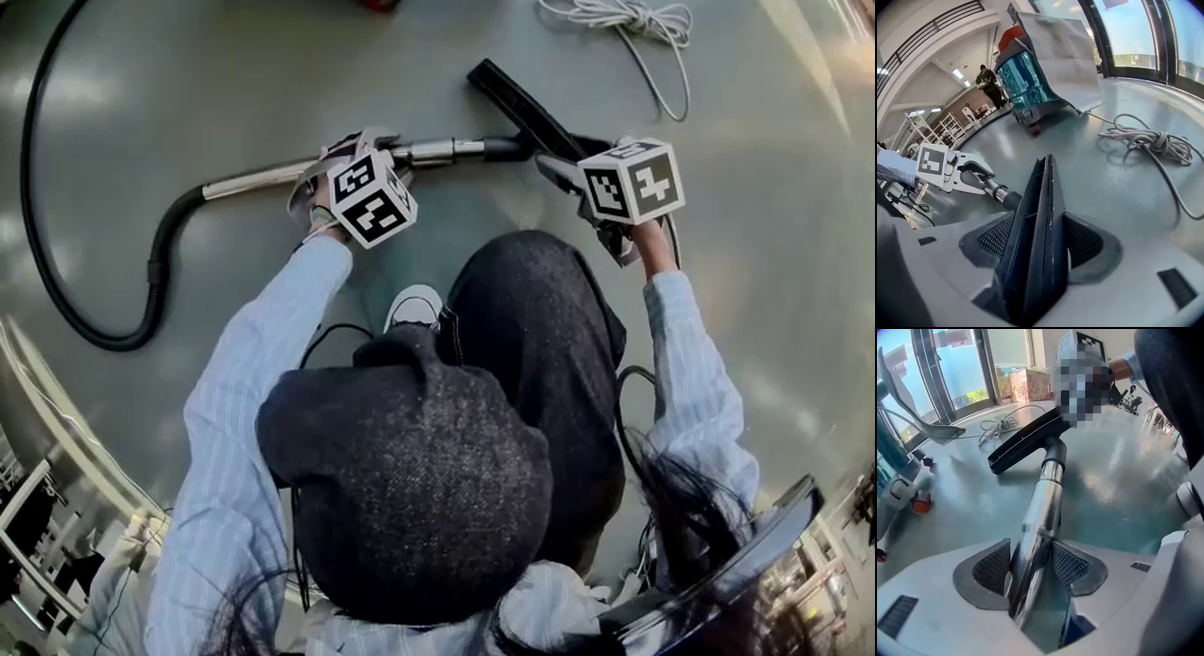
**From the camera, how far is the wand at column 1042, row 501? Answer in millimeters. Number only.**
108

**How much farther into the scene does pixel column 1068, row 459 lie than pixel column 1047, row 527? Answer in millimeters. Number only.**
122

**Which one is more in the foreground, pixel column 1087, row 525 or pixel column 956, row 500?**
pixel column 1087, row 525

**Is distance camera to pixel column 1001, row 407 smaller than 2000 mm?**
Yes.

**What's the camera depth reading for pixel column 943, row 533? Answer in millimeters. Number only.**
113

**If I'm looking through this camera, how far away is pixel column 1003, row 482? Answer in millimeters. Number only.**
181

